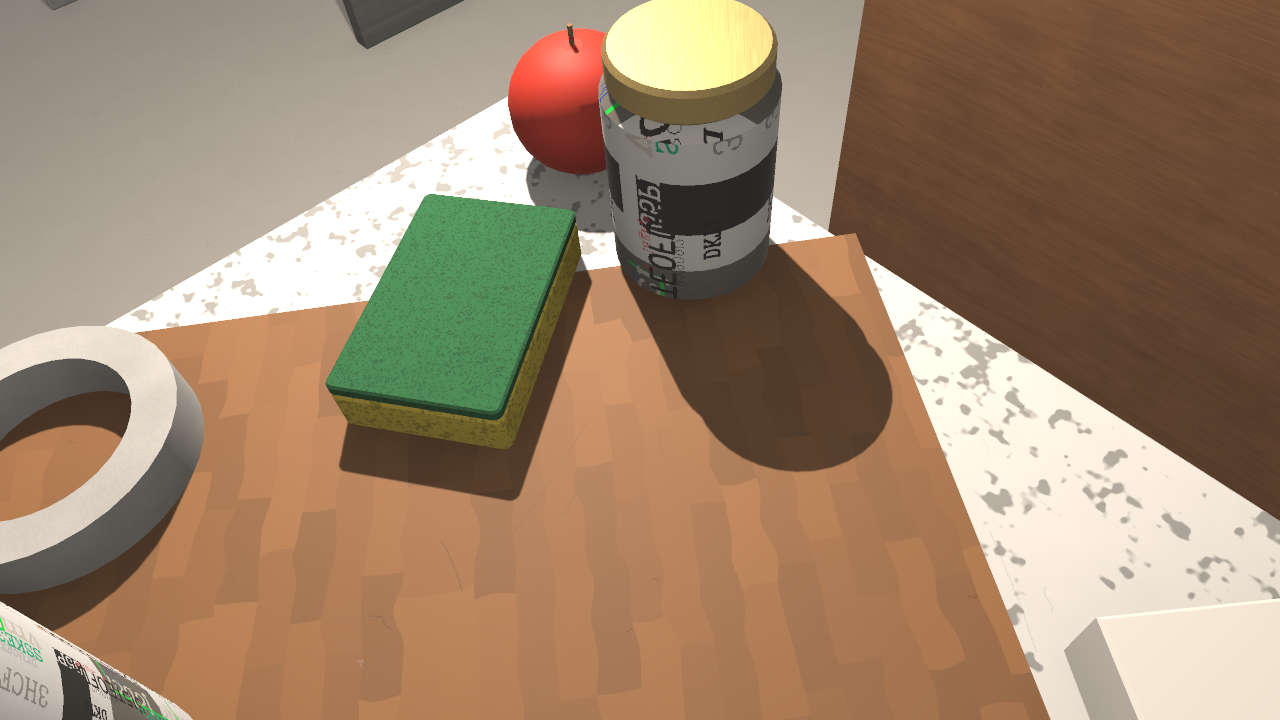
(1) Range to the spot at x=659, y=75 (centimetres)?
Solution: 31.4 cm
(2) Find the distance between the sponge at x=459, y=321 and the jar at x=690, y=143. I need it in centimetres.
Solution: 12.0 cm
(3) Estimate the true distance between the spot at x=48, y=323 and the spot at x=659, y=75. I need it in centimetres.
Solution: 146.3 cm
